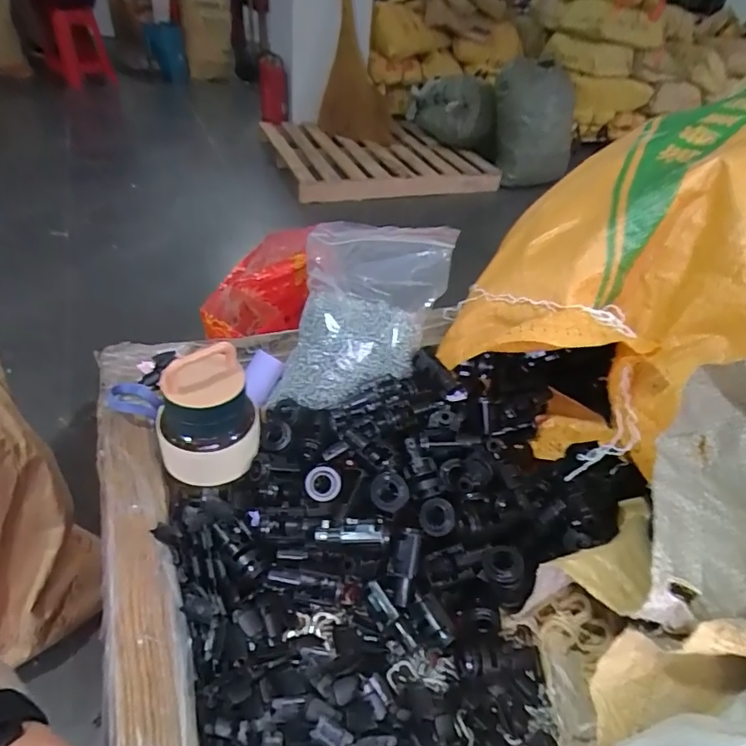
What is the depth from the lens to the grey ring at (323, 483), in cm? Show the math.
Edges: (322, 465), (322, 503)
Actual size across the view ≈ 3.1 cm
Size in pixels = 503 - 465 = 38 px
Focal length ≈ 500 px
Distance from the camera = focal length × actual size / size in pixels = 500 × 3.1 / 38 = 40.8 cm
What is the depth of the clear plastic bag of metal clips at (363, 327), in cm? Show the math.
Edges: (373, 226), (330, 408)
Actual size across the view ≈ 17.4 cm
Size in pixels = √((373 - 330)² + (408 - 226)²) = 187 px
Distance from the camera = focal length × actual size / size in pixels = 500 × 17.4 / 187 = 46.5 cm
